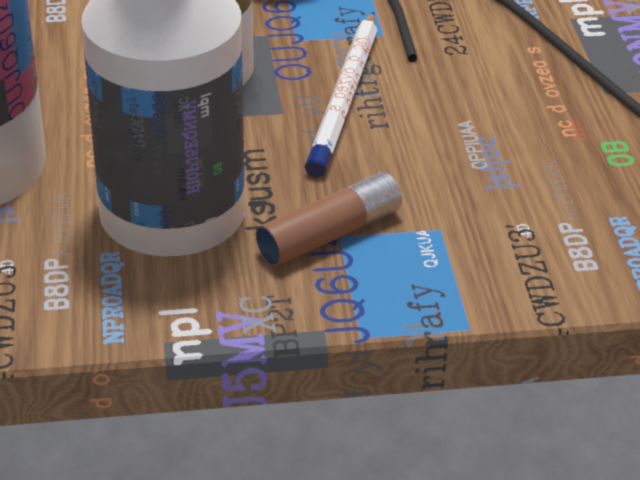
Q: Tell me how far into the scene the pencil at (341, 99) sits, measured from the camera. Report lengths in centimeters. Digits only.
A: 74.9
Q: From the camera's point of view, is the point at (58, 385) more than 100 cm away? Answer yes or no.
A: no
Q: Tell me: the point at (441, 28) or the battery at (328, 218), which is nearer the camera?
A: battery at (328, 218)
